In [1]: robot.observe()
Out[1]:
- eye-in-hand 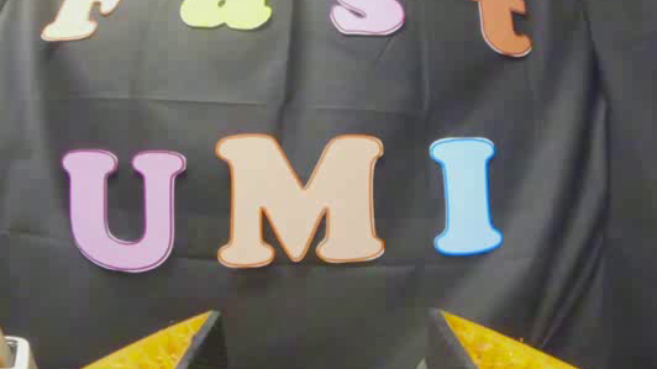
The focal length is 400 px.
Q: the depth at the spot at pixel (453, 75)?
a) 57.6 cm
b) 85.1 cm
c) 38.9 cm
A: b)
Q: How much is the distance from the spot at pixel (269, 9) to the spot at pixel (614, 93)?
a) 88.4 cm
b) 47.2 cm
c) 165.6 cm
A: a)
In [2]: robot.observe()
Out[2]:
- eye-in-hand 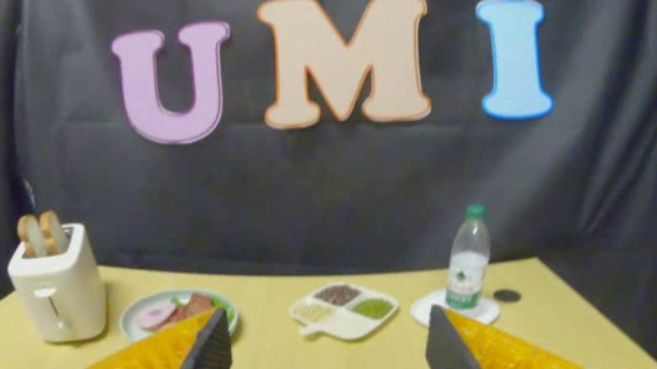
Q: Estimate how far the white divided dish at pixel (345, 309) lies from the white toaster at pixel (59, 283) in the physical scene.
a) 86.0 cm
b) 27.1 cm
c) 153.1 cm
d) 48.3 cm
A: d)
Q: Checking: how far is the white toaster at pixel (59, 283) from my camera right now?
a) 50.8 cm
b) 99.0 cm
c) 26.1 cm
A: a)
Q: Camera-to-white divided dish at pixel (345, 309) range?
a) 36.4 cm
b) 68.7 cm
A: b)
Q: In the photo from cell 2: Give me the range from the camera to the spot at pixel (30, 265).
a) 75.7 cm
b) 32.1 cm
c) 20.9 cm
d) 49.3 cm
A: d)
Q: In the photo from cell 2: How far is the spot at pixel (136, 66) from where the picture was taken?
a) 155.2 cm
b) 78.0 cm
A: b)
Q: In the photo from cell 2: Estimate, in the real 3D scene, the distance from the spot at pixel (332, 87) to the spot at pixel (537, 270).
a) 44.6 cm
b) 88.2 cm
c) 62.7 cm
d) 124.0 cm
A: c)
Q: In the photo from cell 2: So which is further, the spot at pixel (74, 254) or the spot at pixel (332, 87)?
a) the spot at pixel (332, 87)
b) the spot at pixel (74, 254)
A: a)
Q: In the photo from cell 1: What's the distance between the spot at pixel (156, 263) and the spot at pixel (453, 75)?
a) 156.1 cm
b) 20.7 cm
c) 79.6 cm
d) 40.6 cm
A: c)
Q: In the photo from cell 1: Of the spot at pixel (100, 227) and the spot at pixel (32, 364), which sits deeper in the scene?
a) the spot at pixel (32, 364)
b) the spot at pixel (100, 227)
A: b)
